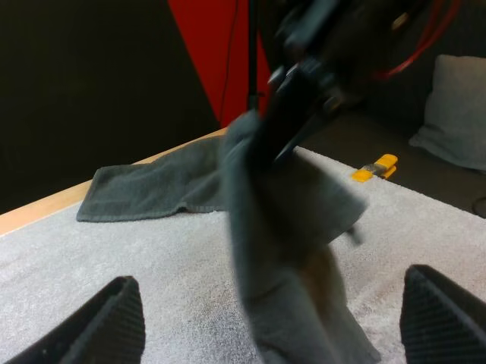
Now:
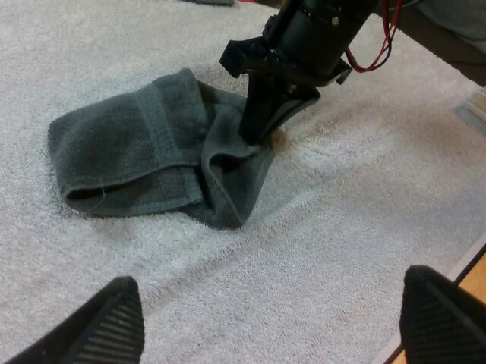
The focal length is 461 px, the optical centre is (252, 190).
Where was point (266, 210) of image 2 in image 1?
out of view
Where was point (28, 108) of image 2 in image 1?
hidden
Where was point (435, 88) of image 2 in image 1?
[469, 242]
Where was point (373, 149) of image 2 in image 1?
hidden
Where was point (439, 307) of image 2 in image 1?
on the gripper
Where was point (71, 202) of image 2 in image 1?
out of view
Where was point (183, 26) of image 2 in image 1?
[226, 234]
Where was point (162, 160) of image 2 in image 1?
out of view
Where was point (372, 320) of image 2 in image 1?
out of view
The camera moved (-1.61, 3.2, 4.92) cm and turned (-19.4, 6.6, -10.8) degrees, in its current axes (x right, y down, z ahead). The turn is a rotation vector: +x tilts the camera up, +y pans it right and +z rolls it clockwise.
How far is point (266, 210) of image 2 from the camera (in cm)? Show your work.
In image 1: out of view, so can't triangulate
Depth ≈ 41.7 cm
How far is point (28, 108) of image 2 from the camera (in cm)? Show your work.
In image 1: hidden, so can't triangulate
Depth ≈ 43.7 cm
